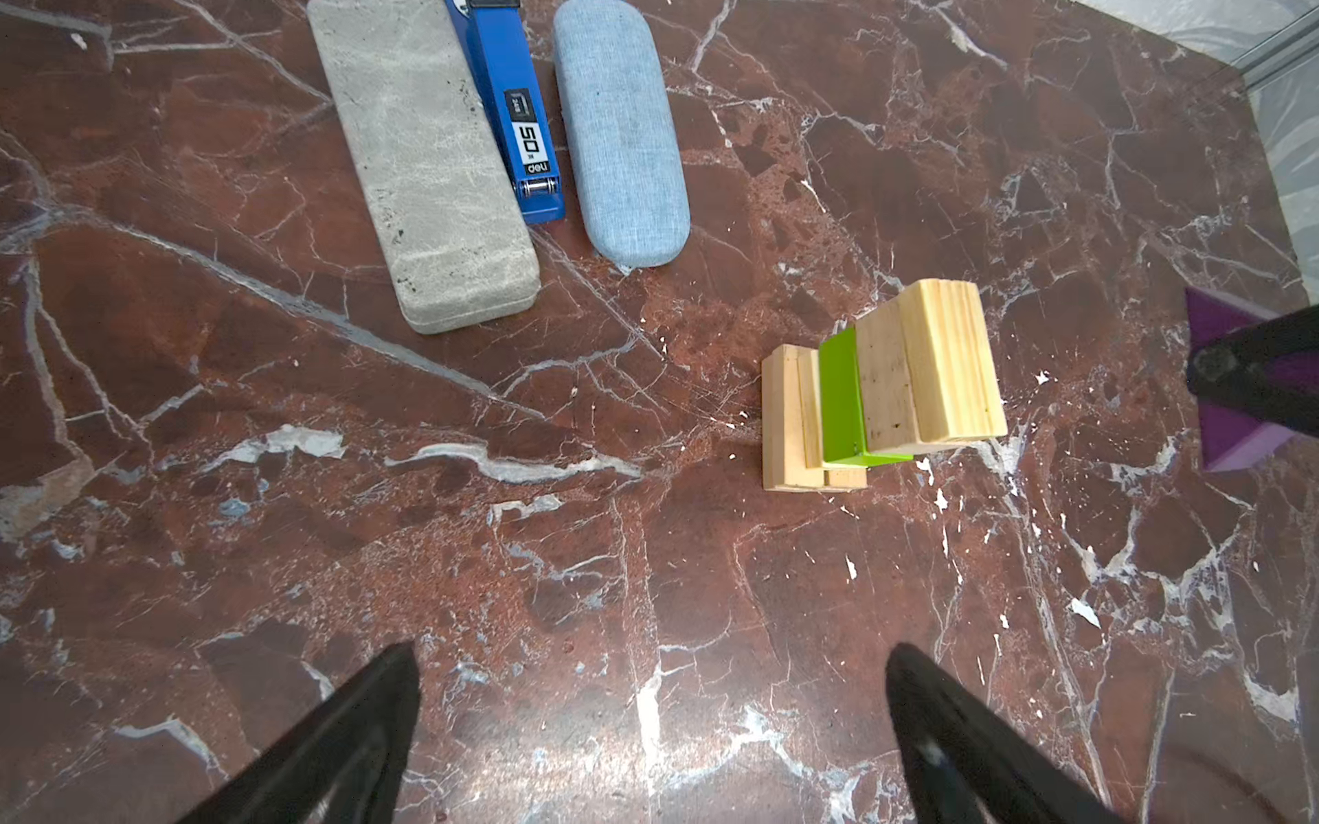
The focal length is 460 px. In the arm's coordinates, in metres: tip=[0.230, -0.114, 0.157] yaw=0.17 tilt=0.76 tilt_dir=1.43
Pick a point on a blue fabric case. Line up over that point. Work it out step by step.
Blue fabric case: pixel (622, 135)
Where the gripper would land: (568, 594)
Gap right in the image ≈ 0.013 m
Gap up in the image ≈ 0.225 m
Image right, in the arm's axes = (cos(yaw), sin(yaw)) = (cos(0.17), sin(0.17)) = (0.986, 0.169)
Image up, in the arm's axes = (-sin(yaw), cos(yaw)) = (-0.169, 0.986)
Move = gap right × image right + gap up × image up = 0.013 × (0.986, 0.169) + 0.225 × (-0.169, 0.986) = (-0.025, 0.224) m
Goal = tip + move = (0.230, -0.114) + (-0.025, 0.224) = (0.205, 0.110) m
Length of the move = √((-0.025)² + 0.224²) = 0.225 m
Already lined up (within 0.02 m)? 0.225 ≥ 0.02, so no
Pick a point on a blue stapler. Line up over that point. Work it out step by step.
Blue stapler: pixel (519, 121)
Where the gripper would land: (568, 594)
Gap right in the image ≈ -0.040 m
Gap up in the image ≈ 0.218 m
Image right, in the arm's axes = (cos(yaw), sin(yaw)) = (cos(0.17), sin(0.17)) = (0.986, 0.169)
Image up, in the arm's axes = (-sin(yaw), cos(yaw)) = (-0.169, 0.986)
Move = gap right × image right + gap up × image up = -0.040 × (0.986, 0.169) + 0.218 × (-0.169, 0.986) = (-0.076, 0.208) m
Goal = tip + move = (0.230, -0.114) + (-0.076, 0.208) = (0.154, 0.094) m
Length of the move = √((-0.076)² + 0.208²) = 0.221 m
Already lined up (within 0.02 m)? 0.221 ≥ 0.02, so no
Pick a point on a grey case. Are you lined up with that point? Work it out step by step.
Grey case: pixel (427, 170)
Where the gripper would land: (568, 594)
Gap right in the image ≈ -0.081 m
Gap up in the image ≈ 0.186 m
Image right, in the arm's axes = (cos(yaw), sin(yaw)) = (cos(0.17), sin(0.17)) = (0.986, 0.169)
Image up, in the arm's axes = (-sin(yaw), cos(yaw)) = (-0.169, 0.986)
Move = gap right × image right + gap up × image up = -0.081 × (0.986, 0.169) + 0.186 × (-0.169, 0.986) = (-0.111, 0.170) m
Goal = tip + move = (0.230, -0.114) + (-0.111, 0.170) = (0.119, 0.056) m
Length of the move = √((-0.111)² + 0.170²) = 0.203 m
Lined up (within 0.02 m)? 0.203 ≥ 0.02, so no
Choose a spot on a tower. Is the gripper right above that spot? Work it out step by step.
Tower: pixel (885, 392)
Where the gripper would land: (568, 594)
Gap right in the image ≈ 0.123 m
Gap up in the image ≈ 0.082 m
Image right, in the arm's axes = (cos(yaw), sin(yaw)) = (cos(0.17), sin(0.17)) = (0.986, 0.169)
Image up, in the arm's axes = (-sin(yaw), cos(yaw)) = (-0.169, 0.986)
Move = gap right × image right + gap up × image up = 0.123 × (0.986, 0.169) + 0.082 × (-0.169, 0.986) = (0.107, 0.102) m
Goal = tip + move = (0.230, -0.114) + (0.107, 0.102) = (0.337, -0.012) m
Length of the move = √(0.107² + 0.102²) = 0.148 m
Lined up (within 0.02 m)? 0.148 ≥ 0.02, so no
